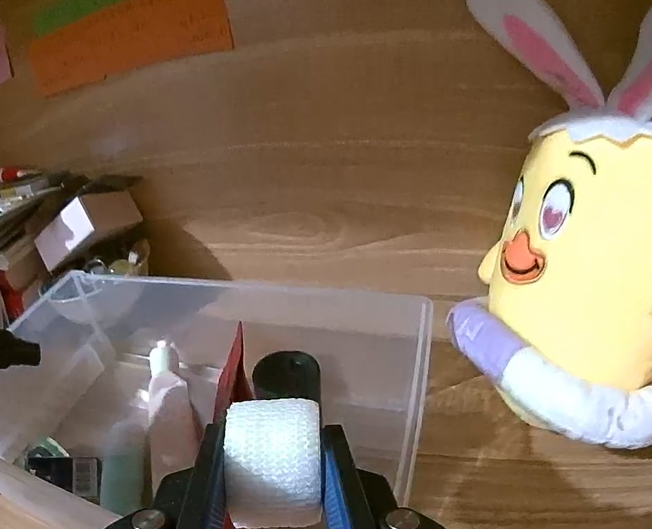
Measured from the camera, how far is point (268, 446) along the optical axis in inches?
3.97

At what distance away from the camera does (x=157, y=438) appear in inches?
8.78

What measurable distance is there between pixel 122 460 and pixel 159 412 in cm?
4.1

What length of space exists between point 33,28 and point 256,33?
225 millimetres

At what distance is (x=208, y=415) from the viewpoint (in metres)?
0.257

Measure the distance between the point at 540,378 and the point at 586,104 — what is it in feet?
0.533

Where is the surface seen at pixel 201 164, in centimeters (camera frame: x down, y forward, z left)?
(-8.6, 34.2, 10.0)

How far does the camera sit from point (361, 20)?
0.264 m

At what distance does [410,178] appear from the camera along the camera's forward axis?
314 millimetres

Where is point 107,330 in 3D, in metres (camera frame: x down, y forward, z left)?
(0.048, 0.305, 0.171)

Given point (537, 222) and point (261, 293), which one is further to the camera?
point (261, 293)

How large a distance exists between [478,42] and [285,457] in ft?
0.912

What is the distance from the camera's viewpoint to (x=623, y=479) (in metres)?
0.186

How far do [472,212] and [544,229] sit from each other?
12.5 centimetres

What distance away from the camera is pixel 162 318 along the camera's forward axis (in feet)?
0.920

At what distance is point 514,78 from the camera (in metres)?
0.259

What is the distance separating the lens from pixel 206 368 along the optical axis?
0.959ft

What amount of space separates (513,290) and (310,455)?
152mm

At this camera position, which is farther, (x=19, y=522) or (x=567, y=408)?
(x=19, y=522)

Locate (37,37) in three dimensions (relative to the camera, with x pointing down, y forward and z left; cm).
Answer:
(-23.0, 29.7, 25.5)

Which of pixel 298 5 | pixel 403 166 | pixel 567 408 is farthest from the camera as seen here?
pixel 403 166

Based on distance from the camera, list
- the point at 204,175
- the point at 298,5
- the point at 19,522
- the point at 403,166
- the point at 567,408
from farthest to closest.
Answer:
1. the point at 204,175
2. the point at 403,166
3. the point at 298,5
4. the point at 19,522
5. the point at 567,408
